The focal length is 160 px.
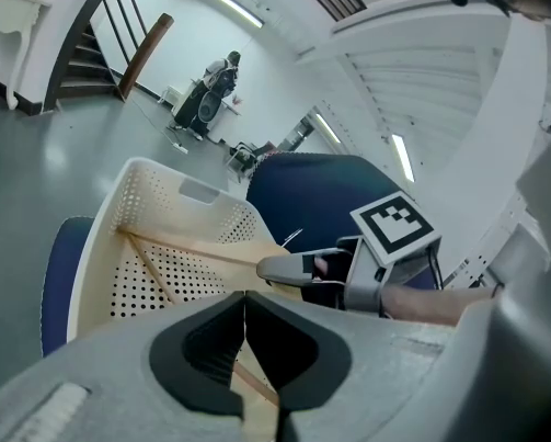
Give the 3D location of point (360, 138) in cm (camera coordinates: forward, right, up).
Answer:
(400.7, 235.2, 213.9)

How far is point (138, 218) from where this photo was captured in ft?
0.686

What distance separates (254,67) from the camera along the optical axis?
2463mm

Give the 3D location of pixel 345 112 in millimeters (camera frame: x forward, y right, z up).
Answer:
(3446, 1763, 2536)

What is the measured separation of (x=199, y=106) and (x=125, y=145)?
1.495 metres

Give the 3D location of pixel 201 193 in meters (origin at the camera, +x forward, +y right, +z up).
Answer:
(0.257, -0.125, 0.046)

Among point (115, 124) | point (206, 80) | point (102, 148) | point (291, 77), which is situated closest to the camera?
point (102, 148)

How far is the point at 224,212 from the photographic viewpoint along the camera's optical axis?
0.306 m

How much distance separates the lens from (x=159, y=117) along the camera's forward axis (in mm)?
1778

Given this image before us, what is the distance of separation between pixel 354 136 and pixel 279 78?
260.3 centimetres

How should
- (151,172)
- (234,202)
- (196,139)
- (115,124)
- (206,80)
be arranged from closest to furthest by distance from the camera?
(151,172)
(234,202)
(115,124)
(206,80)
(196,139)

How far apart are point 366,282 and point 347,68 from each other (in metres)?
3.132

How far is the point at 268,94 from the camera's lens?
2.899m

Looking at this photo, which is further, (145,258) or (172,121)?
(172,121)

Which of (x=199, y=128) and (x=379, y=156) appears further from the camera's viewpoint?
(x=379, y=156)

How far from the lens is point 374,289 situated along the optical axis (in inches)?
4.64

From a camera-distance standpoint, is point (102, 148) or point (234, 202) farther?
point (102, 148)

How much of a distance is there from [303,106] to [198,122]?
2402mm

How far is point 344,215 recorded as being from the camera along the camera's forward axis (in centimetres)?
31.8

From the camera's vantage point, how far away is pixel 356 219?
0.502 ft

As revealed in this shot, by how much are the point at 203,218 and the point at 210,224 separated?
2.1 cm

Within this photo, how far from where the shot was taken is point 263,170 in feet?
1.186

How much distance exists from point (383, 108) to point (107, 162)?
12.346 ft
